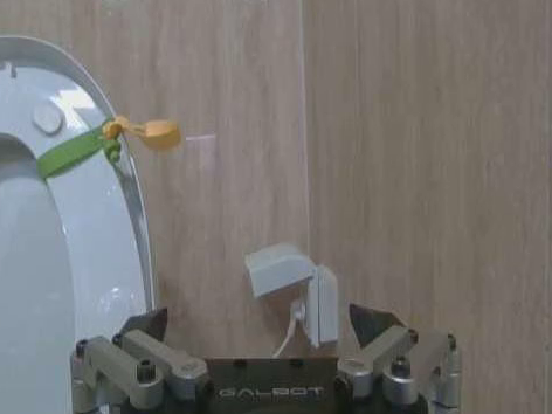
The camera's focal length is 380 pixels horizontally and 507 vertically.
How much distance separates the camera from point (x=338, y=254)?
It's 60.8 cm away.
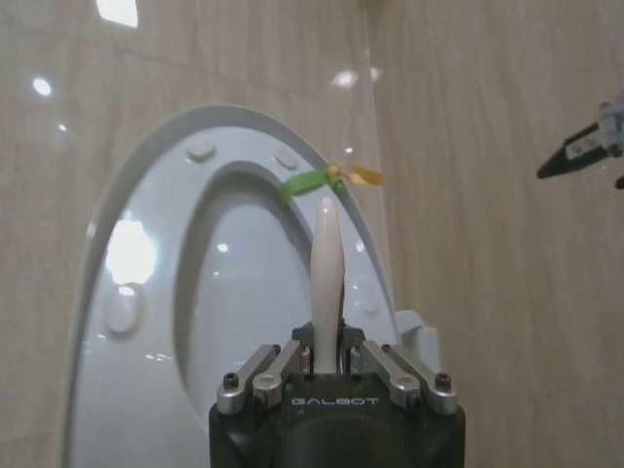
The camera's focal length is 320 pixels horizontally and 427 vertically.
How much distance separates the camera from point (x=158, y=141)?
It's 45.9 cm away.
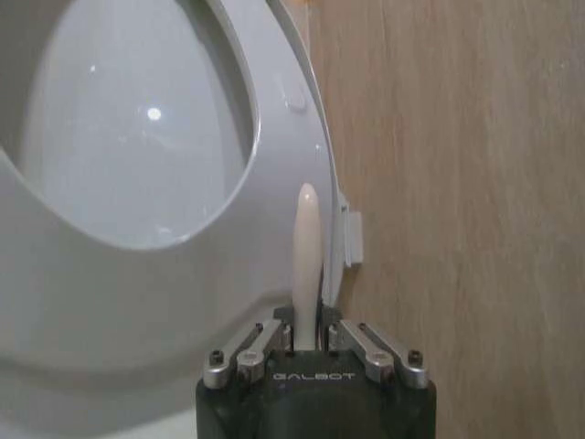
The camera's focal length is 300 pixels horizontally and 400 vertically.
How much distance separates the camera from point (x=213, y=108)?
It's 35.2 cm away.
